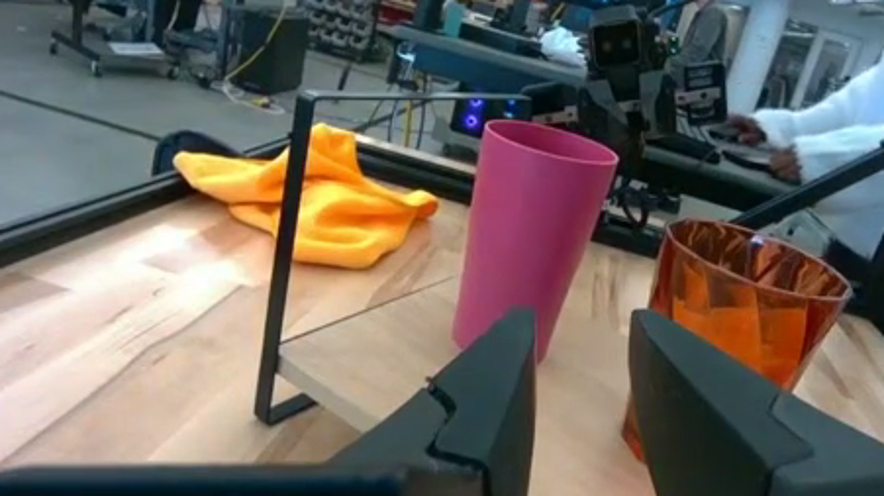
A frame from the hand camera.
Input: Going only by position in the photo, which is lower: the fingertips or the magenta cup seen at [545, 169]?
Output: the fingertips
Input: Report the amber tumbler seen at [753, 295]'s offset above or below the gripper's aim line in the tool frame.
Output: down 6.9 cm
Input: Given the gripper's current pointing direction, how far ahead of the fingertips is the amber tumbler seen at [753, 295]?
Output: about 15.4 cm
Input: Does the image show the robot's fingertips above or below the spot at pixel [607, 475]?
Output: above
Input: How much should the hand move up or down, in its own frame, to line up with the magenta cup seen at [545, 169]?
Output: down 3.0 cm
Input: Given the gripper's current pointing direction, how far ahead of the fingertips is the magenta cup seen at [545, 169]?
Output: about 22.1 cm
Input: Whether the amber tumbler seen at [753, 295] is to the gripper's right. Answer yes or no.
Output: yes
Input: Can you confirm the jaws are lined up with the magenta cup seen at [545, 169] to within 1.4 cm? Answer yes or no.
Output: no
